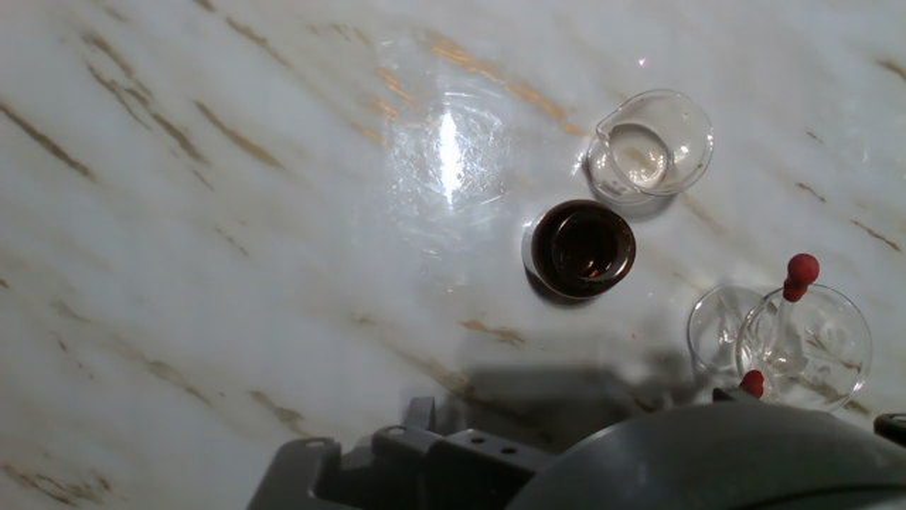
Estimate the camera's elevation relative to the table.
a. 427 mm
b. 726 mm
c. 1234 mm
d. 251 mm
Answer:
a
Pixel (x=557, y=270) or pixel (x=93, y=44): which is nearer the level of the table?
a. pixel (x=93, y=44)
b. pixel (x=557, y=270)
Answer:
a
